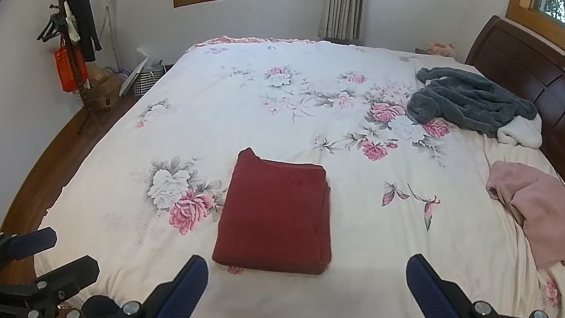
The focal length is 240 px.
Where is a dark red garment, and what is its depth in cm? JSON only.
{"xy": [274, 225], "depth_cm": 55.1}
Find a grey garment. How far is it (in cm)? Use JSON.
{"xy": [467, 100], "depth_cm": 83.2}
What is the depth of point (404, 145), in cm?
76.5
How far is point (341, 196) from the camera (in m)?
0.62
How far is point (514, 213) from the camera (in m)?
0.57
